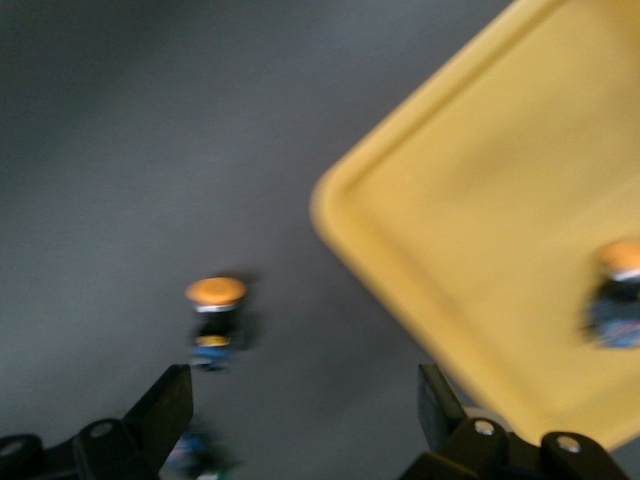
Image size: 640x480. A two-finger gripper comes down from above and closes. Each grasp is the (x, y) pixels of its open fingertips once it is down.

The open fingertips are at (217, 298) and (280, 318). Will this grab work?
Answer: No

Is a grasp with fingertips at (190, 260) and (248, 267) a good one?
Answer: No

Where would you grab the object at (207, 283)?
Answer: [[192, 317], [247, 323]]

